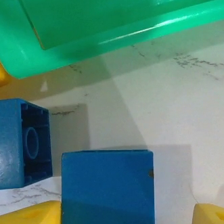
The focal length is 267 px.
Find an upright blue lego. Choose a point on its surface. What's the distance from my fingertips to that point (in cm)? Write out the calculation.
Where the fingertips would meet: pixel (128, 217), depth: about 9.3 cm
Upright blue lego: pixel (107, 214), depth: about 8.7 cm
Ahead = object depth - fingertip depth = 8.7 - 9.3 = -0.6 cm
Right of the fingertips: about -0.7 cm
Down from the fingertips: about -0.3 cm
Distance = sqrt(ahead^2 + right^2 + down^2) = sqrt((-0.6)^2 + (-0.7)^2 + (-0.3)^2) = 1.0 cm
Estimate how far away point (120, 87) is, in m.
0.126
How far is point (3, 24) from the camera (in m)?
0.081
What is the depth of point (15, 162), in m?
0.093
